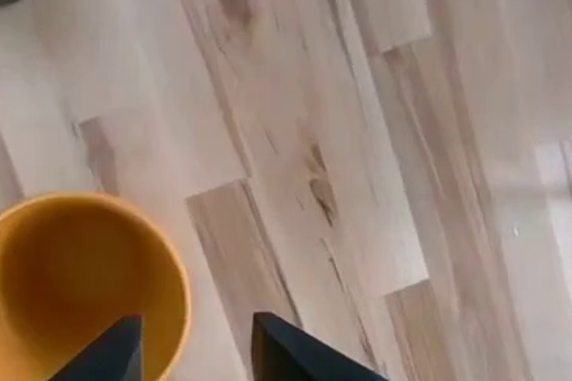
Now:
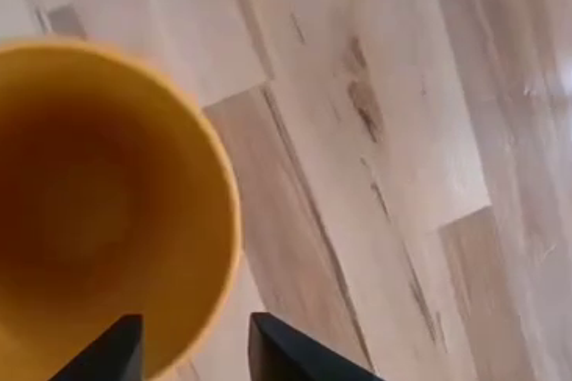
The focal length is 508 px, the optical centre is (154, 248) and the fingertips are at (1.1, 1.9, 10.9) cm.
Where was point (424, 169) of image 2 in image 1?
[372, 248]
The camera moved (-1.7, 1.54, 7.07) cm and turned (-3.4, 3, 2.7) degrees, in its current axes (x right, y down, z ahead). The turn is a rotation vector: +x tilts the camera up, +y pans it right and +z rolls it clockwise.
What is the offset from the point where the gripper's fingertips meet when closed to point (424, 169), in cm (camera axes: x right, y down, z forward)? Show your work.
In image 1: (372, 248)
Lens distortion: small
With the camera's turn undone = (372, 248) rotated by (3.4, -3, -2.7) degrees = (341, 209)
Shift in x = 341 - 424 = -83 px
Pixels from centre = 341 - 154 = 187 px
Depth = (focal length * move right - pixels from centre * move ahead) / shift = (508 * (-1.7) - 187 * 7.07) / (-83) = (-863.6 - 1322.09) / (-83) = -2185.69 / (-83) = 26.3 cm
Right of the camera ~ 14.1 cm
Down from the camera ~ -4.2 cm
Offset = (right, down, depth) - fingertips = (14.1, -4.2, 26.3) - (1.1, 1.9, 10.9) = (13.0, -6.1, 15.4) cm
Between the fingers? no
